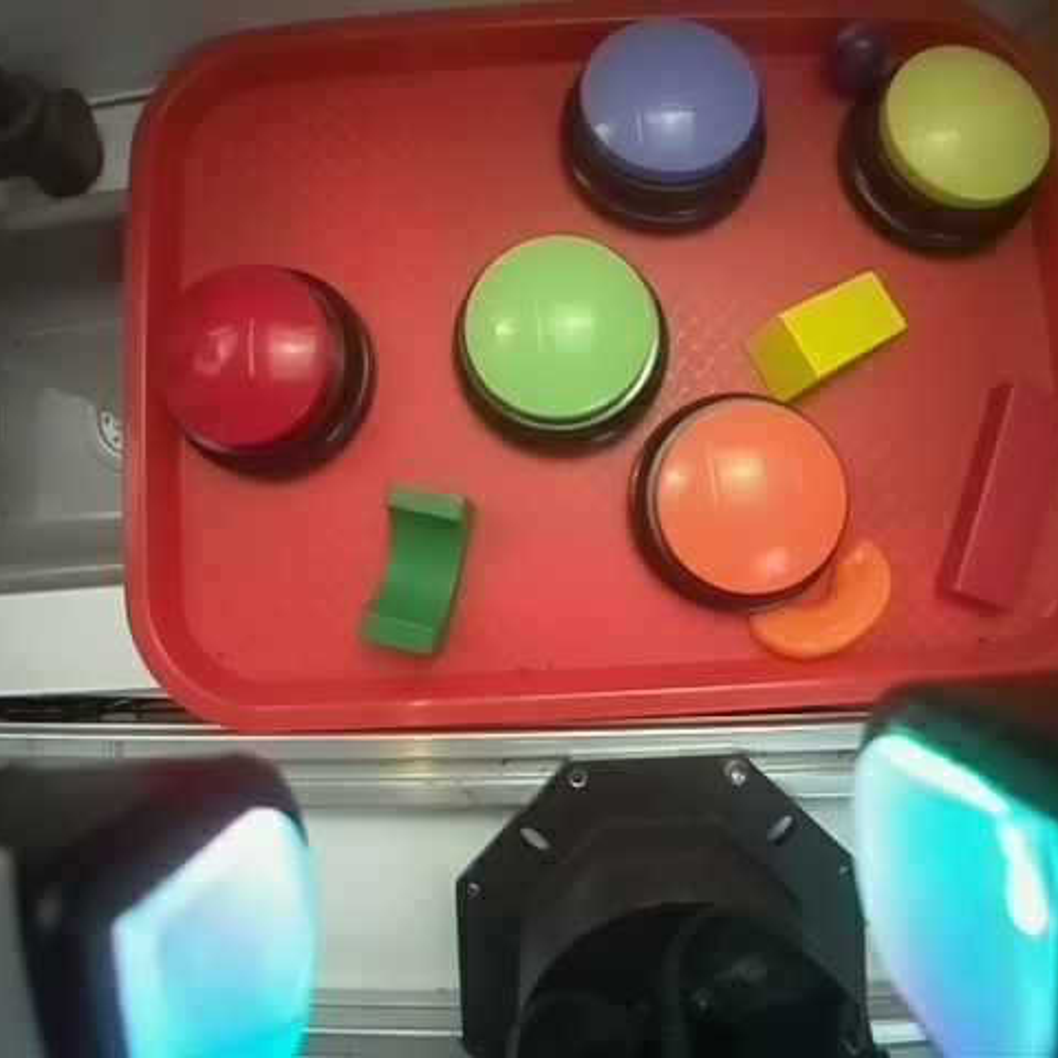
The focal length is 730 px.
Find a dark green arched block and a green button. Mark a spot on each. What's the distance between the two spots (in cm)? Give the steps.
Dark green arched block: pixel (422, 569), depth ≈ 27.8 cm
Green button: pixel (563, 338), depth ≈ 27.3 cm
Gap across the image ≈ 10.3 cm
Depth gap = 27.8 - 27.3 = 0.5 cm
Total distance = sqrt(gap across the image^2 + depth gap^2) = sqrt(10.3^2 + 0.5^2) = 10.3 cm
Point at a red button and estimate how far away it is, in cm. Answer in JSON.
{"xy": [263, 364], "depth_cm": 26.7}
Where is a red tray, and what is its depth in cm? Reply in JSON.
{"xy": [362, 133], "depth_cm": 30.8}
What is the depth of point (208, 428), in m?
0.270
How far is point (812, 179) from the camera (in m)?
0.310
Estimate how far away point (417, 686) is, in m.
0.286
